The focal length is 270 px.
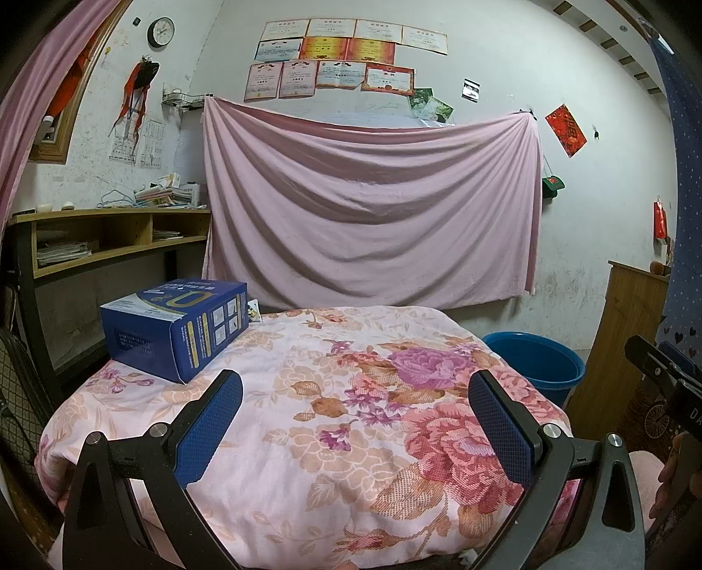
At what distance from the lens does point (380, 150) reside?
1.157 meters

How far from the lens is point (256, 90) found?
1.096 m

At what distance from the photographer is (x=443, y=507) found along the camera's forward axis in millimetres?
129

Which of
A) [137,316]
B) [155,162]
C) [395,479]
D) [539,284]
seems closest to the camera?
[395,479]

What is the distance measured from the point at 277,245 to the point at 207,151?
62.7cm

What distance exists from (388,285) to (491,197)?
0.730 m

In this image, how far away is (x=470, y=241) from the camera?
126.0 centimetres

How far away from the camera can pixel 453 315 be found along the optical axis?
143.1 cm

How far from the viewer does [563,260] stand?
134.6cm

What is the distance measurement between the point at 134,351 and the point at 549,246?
1.875 m

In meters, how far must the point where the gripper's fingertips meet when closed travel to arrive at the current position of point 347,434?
0.106

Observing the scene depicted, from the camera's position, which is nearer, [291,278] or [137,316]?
[137,316]

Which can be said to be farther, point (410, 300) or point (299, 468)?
point (410, 300)

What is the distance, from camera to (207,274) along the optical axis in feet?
3.957

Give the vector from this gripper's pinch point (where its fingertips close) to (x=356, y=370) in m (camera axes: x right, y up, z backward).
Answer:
(0.005, -0.052, -0.176)

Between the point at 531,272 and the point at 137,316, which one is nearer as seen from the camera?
the point at 137,316

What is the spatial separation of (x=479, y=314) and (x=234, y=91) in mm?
1913

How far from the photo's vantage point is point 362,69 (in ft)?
3.541

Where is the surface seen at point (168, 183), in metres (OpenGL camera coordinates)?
(-0.904, 0.554, -1.017)

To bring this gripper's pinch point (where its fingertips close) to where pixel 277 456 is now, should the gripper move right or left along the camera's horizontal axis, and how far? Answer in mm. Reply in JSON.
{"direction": "left", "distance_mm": 54}

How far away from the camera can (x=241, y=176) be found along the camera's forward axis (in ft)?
3.708

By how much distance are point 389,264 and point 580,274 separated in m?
1.398

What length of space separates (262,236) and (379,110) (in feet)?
2.897

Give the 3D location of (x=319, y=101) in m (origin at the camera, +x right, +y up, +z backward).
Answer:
(-0.172, 1.017, -1.132)

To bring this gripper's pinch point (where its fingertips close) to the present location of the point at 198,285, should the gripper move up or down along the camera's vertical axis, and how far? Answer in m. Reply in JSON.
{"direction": "up", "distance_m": 0.050}

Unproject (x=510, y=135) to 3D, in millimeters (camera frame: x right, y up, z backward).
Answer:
(901, 909, -1133)

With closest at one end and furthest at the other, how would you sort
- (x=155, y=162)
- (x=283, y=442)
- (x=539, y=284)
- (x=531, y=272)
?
1. (x=283, y=442)
2. (x=155, y=162)
3. (x=531, y=272)
4. (x=539, y=284)
